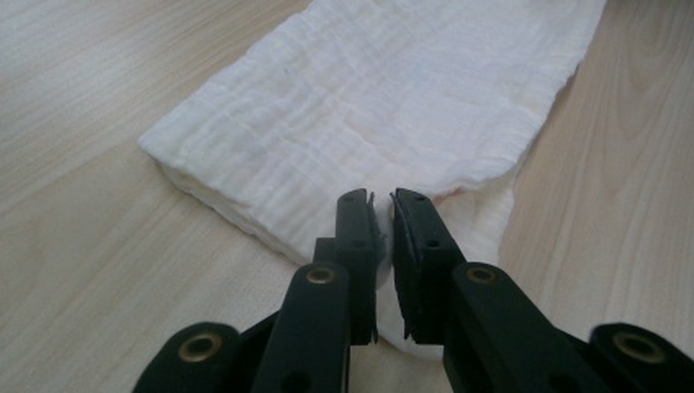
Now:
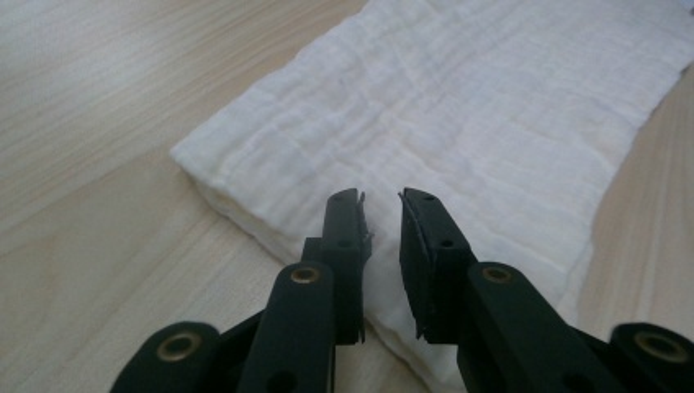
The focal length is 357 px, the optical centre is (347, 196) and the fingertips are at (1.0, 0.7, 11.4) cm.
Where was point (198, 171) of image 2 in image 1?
[161, 154]
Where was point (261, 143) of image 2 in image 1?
[214, 127]
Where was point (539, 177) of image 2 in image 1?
[467, 136]
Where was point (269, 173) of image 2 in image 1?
[222, 152]
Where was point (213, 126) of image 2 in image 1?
[174, 117]
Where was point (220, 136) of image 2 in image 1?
[179, 124]
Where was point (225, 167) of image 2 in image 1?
[183, 150]
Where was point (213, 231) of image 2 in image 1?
[178, 206]
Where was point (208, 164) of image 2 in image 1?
[169, 148]
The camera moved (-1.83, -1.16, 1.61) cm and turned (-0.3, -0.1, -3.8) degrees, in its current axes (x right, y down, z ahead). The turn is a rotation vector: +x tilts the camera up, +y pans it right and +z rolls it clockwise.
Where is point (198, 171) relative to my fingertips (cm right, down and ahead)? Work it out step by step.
Same point in image 1: (161, 154)
Lens distortion: small
With the camera's turn undone = (161, 154) rotated by (0.3, 0.1, 3.8) degrees = (165, 140)
Disparity in x = 165 − 198 = -33 px
Pixels from centre = 165 − 347 = -182 px
Depth = (focal length × move right − pixels from centre × move ahead) ÷ disparity = (357 × (-1.83) − (-182) × 1.61) ÷ (-33) = (-653.31 − (-293.02)) ÷ (-33) = -360.29 ÷ (-33) = 10.9 cm
Right of the camera = (x − centre x) × depth ÷ focal length = (198 − 347) × 10.9 ÷ 357 = -4.5 cm
Down from the camera = (y − centre y) × depth ÷ focal length = (171 − 196) × 10.9 ÷ 357 = -0.8 cm
Offset = (right, down, depth) − fingertips = (-4.5, -0.8, 10.9) − (1.0, 0.7, 11.4) = (-5.5, -1.5, -0.5) cm
Is that point where the fingertips would close? no
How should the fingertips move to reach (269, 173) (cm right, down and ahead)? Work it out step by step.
Same point in image 1: (222, 152)
Lens distortion: small
With the camera's turn undone = (222, 152) rotated by (0.3, 0.1, 3.8) degrees = (226, 142)
Disparity in x = 226 − 269 = -43 px
Pixels from centre = 226 − 347 = -121 px
Depth = (focal length × move right − pixels from centre × move ahead) ÷ disparity = (357 × (-1.83) − (-121) × 1.61) ÷ (-43) = (-653.31 − (-194.81)) ÷ (-43) = -458.5 ÷ (-43) = 10.7 cm
Right of the camera = (x − centre x) × depth ÷ focal length = (269 − 347) × 10.7 ÷ 357 = -2.3 cm
Down from the camera = (y − centre y) × depth ÷ focal length = (173 − 196) × 10.7 ÷ 357 = -0.7 cm
Offset = (right, down, depth) − fingertips = (-2.3, -0.7, 10.7) − (1.0, 0.7, 11.4) = (-3.3, -1.4, -0.7) cm
Is that point where the fingertips would close? maybe
